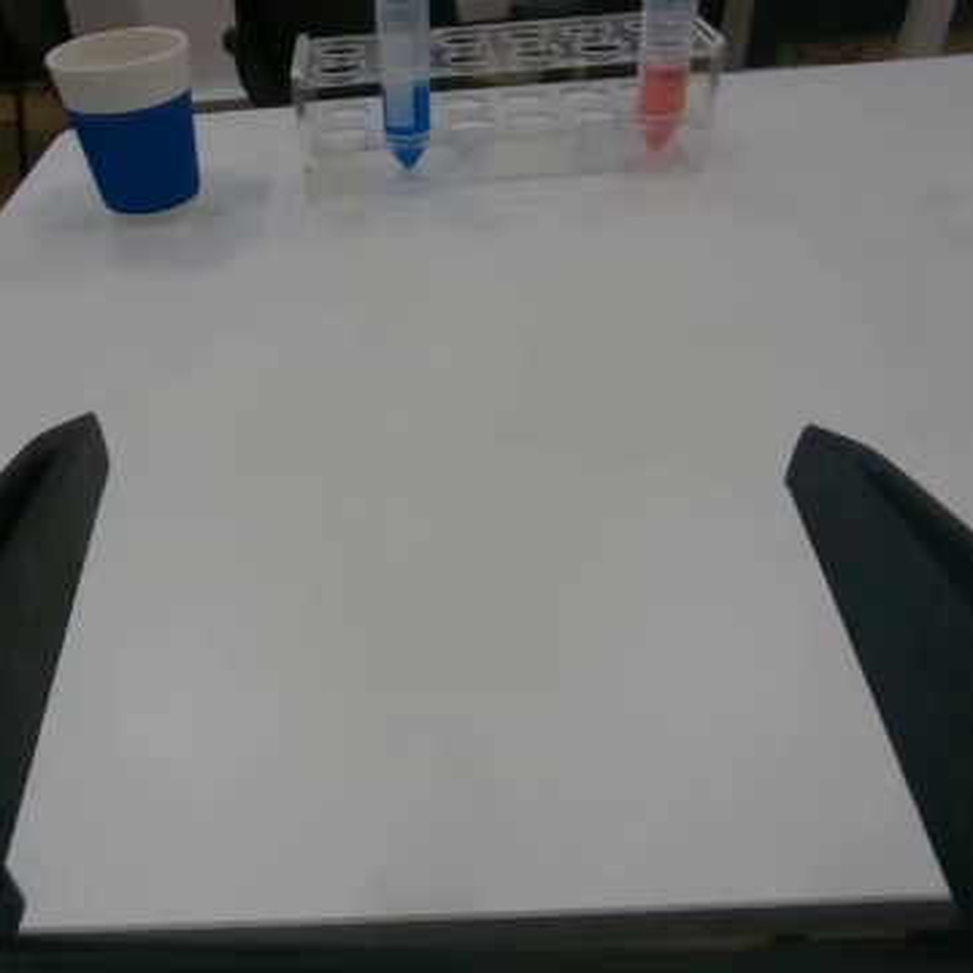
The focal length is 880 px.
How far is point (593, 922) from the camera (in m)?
0.215
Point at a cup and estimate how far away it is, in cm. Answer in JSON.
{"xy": [120, 68], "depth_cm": 44.6}
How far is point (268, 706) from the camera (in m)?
0.264
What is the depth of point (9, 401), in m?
0.390
